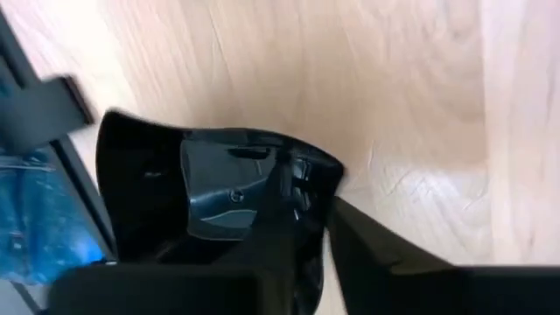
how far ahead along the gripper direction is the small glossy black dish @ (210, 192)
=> Roughly 0.5 in
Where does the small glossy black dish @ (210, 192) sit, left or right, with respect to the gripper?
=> Left
